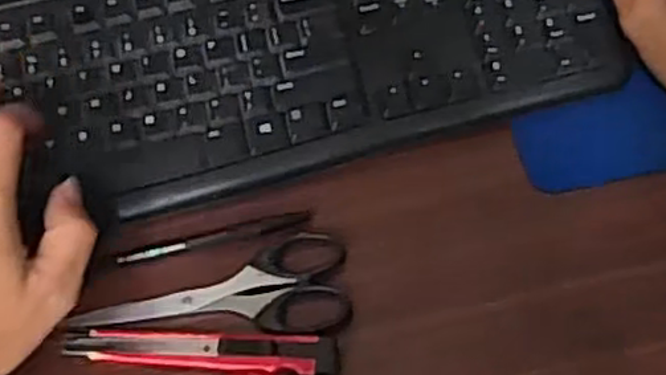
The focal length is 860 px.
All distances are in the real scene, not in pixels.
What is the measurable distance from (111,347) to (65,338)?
0.03 m

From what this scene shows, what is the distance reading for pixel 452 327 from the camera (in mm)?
456

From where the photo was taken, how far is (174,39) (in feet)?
1.71

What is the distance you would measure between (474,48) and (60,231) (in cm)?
24.9

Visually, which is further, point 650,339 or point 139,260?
point 139,260

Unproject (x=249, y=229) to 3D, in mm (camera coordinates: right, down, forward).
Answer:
(-46, 24, 481)

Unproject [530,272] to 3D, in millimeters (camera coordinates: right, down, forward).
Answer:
(107, 46, 461)

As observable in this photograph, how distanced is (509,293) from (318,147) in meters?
0.13

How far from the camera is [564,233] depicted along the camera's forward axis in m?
0.47

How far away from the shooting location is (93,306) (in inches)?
18.47

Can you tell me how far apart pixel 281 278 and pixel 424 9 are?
182mm

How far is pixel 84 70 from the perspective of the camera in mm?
517

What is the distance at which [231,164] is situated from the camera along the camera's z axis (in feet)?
1.60

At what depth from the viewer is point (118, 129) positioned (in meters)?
0.50

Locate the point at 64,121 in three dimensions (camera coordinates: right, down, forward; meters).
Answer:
(-0.153, -0.038, 0.504)

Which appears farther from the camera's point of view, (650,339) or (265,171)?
(265,171)

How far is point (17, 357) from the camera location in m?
0.41

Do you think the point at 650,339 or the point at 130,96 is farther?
the point at 130,96

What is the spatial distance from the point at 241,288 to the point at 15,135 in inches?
5.39

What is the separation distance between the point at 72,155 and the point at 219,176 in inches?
3.30

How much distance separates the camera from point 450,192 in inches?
18.89
